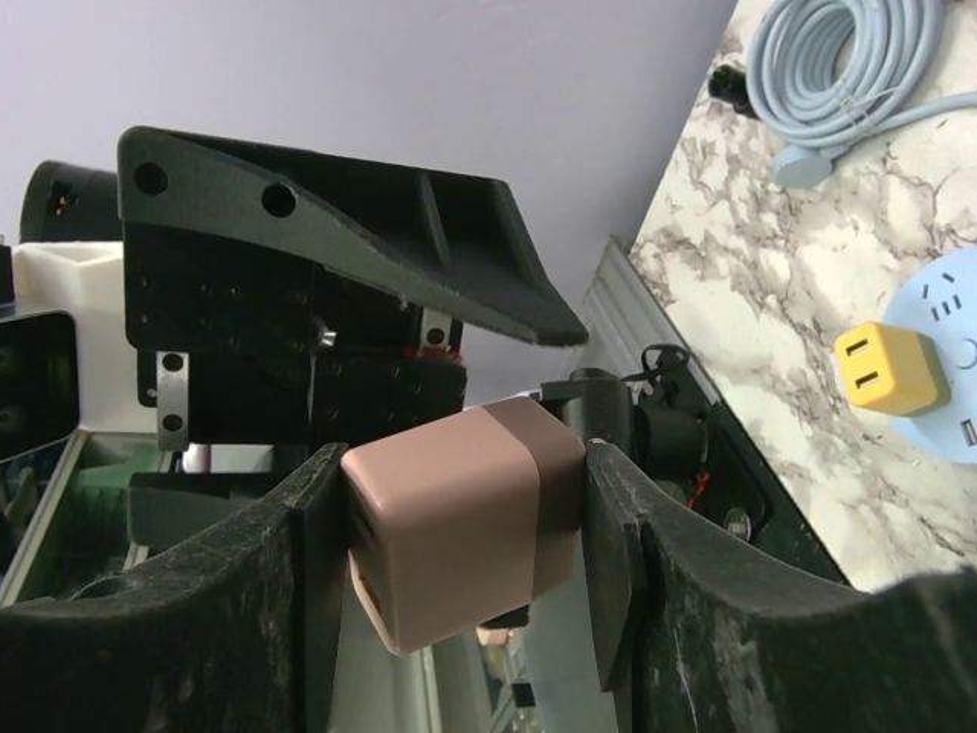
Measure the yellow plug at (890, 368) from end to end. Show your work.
Actual span: about 4.9 cm
Edges: (875, 323), (906, 416)
Apparent span = sqrt((906 - 875)^2 + (416 - 323)^2) = 98 px
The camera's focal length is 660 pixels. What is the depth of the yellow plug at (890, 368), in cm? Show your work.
Depth = focal length * actual span / apparent span = 660 * 4.9 / 98 = 33.0 cm
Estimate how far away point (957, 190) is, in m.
0.366
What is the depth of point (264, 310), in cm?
19.1
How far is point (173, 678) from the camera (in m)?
0.061
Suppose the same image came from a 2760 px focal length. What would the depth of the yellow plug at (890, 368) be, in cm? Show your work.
Depth = focal length * actual span / apparent span = 2760 * 4.9 / 98 = 138.0 cm
